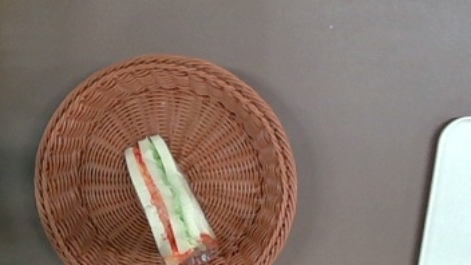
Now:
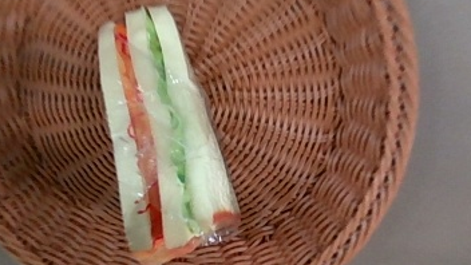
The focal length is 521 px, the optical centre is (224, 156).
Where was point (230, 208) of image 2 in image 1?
[210, 234]
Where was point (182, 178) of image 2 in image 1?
[182, 219]
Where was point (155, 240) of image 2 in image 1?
[174, 251]
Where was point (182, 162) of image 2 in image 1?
[180, 212]
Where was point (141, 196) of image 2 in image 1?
[163, 231]
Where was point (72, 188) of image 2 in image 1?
[117, 243]
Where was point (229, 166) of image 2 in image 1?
[206, 214]
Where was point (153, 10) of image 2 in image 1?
[152, 137]
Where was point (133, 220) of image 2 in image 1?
[161, 243]
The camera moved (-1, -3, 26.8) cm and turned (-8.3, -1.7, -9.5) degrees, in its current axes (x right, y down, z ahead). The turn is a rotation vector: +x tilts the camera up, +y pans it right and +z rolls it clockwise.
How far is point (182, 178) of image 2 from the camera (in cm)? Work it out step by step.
In image 1: (182, 219)
Lens distortion: small
Without the rotation = (182, 219) rotated by (8.3, 1.7, 9.5) degrees = (194, 137)
Parallax in y = 137 - 178 = -41 px
Pixels from centre = 137 - 156 = -19 px
Depth = (focal length * move down - pixels from centre * move ahead) / parallax = (521 * (-3) - (-19) * 26.8) / (-41) = (-1563 - (-509.2)) / (-41) = -1053.8 / (-41) = 25.7 cm
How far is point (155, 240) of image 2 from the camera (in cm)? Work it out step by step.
In image 1: (174, 251)
Lens distortion: small
Without the rotation = (174, 251) rotated by (8.3, 1.7, 9.5) degrees = (182, 167)
Parallax in y = 167 - 240 = -73 px
Pixels from centre = 167 - 156 = 11 px
Depth = (focal length * move down - pixels from centre * move ahead) / parallax = (521 * (-3) - 11 * 26.8) / (-73) = (-1563 - 294.8) / (-73) = -1857.8 / (-73) = 25.4 cm
